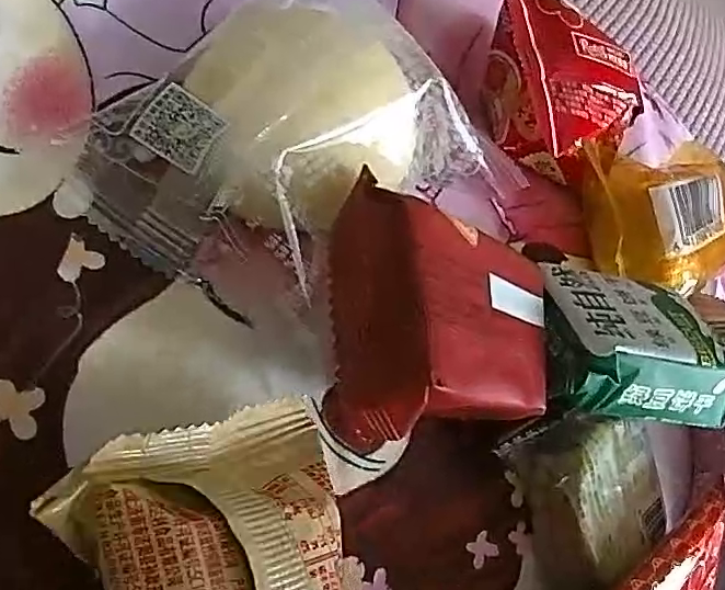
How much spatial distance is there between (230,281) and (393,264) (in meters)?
0.043

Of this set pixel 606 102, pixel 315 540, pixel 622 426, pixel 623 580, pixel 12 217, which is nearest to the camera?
pixel 315 540

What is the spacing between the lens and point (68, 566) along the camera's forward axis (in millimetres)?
111

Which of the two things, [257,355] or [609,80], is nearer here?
[257,355]

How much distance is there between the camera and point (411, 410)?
0.128m

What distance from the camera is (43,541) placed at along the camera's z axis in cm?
11.0

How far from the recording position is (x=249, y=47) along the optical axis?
144 millimetres

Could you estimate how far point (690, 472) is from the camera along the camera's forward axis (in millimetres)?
230

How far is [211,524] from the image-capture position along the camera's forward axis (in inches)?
3.52

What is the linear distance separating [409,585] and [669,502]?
0.123 meters

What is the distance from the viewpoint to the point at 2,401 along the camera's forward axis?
0.116 meters

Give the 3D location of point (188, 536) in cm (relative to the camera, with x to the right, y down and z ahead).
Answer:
(-2.4, 3.4, 8.7)

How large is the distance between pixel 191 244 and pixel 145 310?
0.059ft

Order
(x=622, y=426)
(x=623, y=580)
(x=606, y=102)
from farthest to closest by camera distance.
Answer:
(x=606, y=102) → (x=622, y=426) → (x=623, y=580)

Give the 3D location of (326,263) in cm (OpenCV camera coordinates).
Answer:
(-0.7, -0.7, 14.2)

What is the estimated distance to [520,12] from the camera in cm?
20.4

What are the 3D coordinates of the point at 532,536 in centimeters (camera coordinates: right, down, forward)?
(5.0, 6.5, 17.7)

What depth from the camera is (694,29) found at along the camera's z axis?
466 millimetres

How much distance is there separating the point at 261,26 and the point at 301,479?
4.08 inches

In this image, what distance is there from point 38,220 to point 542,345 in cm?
12.4

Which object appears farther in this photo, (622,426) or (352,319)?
(622,426)

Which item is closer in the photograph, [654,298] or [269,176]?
[269,176]

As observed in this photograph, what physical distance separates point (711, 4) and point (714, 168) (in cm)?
43.8
